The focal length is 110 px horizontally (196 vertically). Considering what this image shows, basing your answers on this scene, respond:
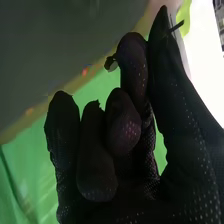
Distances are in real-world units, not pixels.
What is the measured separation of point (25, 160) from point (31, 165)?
60 mm

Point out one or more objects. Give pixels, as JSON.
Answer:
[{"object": "thin dark stem", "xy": [177, 26]}]

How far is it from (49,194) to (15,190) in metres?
0.297

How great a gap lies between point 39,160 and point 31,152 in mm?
85

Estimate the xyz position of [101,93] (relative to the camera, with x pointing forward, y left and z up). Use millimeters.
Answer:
(1183, 121, 104)

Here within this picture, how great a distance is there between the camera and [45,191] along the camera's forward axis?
1.149m

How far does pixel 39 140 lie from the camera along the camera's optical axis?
1122mm

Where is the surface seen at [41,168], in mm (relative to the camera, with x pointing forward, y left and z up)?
(1134, 724, -326)

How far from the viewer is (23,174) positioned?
1.095 meters

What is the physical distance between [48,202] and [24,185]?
242 millimetres

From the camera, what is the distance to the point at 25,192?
109.9cm

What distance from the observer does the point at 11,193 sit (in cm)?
107.1

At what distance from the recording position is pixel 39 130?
1.120m

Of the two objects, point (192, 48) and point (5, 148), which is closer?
point (5, 148)

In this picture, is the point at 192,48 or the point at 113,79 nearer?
the point at 113,79

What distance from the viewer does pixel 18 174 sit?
1.086 metres

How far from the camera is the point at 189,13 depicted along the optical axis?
96.78 inches
